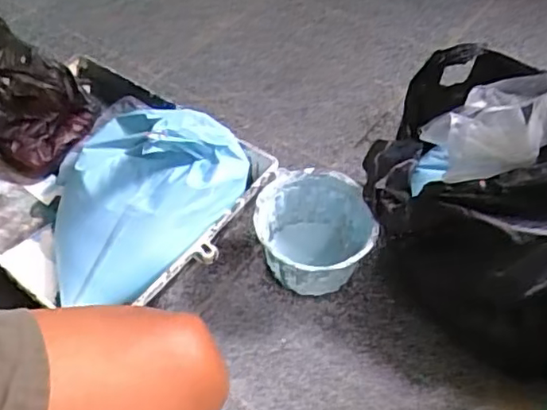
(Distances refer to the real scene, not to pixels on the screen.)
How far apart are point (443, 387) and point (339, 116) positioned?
1.284 feet

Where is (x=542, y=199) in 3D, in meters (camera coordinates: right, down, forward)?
(0.238, -0.006, 0.573)

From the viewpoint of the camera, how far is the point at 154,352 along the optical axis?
0.411 metres

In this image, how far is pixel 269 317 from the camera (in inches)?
25.72

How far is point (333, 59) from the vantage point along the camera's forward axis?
3.111 ft

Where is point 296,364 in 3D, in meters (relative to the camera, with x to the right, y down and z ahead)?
(0.022, 0.158, 0.621)

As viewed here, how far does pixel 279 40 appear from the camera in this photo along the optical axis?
977 mm

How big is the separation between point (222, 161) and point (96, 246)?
0.164 m

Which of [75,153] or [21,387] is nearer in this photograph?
[21,387]

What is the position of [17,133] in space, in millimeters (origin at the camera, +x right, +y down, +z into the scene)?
(-317, -89, 725)

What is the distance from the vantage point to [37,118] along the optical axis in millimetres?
743

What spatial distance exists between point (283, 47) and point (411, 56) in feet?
0.648

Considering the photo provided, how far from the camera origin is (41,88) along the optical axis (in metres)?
0.724

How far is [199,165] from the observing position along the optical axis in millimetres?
667

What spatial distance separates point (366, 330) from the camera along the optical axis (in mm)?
652

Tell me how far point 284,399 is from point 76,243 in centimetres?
26.0

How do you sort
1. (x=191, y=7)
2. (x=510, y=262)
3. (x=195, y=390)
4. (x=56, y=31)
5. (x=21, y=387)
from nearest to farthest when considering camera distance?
(x=21, y=387)
(x=195, y=390)
(x=510, y=262)
(x=56, y=31)
(x=191, y=7)

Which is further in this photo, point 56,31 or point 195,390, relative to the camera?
point 56,31

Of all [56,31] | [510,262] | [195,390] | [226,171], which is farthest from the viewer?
[56,31]

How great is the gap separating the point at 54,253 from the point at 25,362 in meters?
0.321

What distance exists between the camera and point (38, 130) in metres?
0.739

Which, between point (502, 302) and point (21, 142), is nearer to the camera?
point (502, 302)

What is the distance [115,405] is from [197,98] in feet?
1.806
